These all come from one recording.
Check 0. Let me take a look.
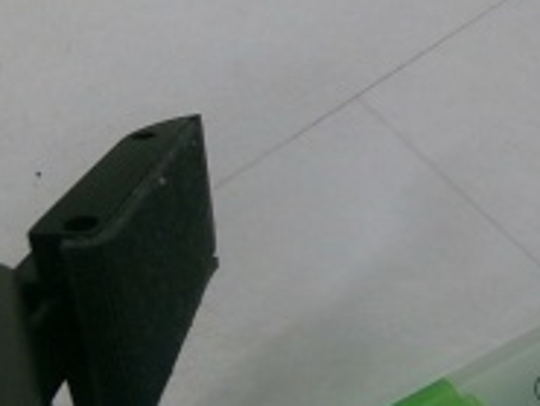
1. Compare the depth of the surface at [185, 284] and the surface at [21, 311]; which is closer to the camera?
the surface at [21, 311]
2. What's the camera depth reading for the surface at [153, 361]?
9.3 cm
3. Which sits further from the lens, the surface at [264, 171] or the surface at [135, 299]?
the surface at [264, 171]
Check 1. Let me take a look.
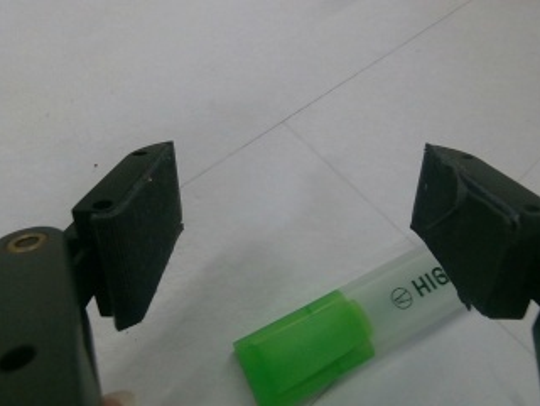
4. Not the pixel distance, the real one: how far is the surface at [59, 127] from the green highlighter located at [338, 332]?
15.0 cm
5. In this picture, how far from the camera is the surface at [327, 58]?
19.5 cm
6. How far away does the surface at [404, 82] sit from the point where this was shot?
18.9 cm
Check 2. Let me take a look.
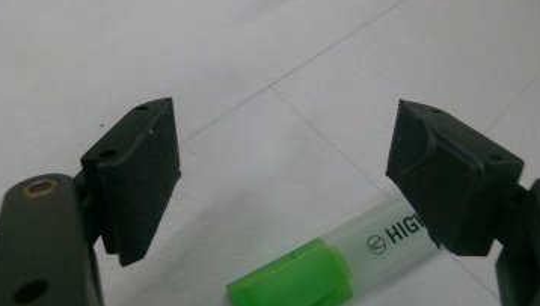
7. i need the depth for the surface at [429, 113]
9.7 cm
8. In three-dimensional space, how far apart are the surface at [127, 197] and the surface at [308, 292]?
7.4 cm
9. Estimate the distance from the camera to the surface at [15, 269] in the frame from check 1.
6.7 cm
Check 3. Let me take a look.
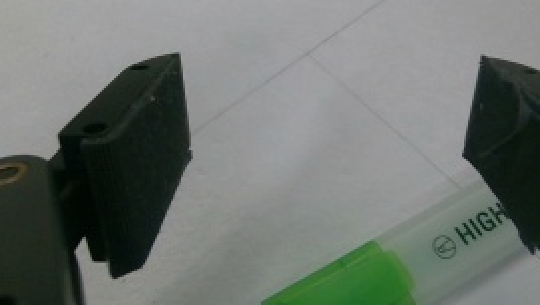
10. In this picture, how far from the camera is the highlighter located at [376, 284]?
13.1 cm
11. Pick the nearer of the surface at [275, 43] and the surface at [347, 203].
the surface at [347, 203]
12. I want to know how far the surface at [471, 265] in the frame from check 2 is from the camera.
13.9 cm
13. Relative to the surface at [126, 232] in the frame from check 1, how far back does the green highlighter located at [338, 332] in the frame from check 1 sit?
4.2 cm
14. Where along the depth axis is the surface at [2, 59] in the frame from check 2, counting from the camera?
17.1 cm
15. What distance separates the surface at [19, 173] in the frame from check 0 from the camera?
17.6 cm
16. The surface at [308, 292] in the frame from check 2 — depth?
11.7 cm
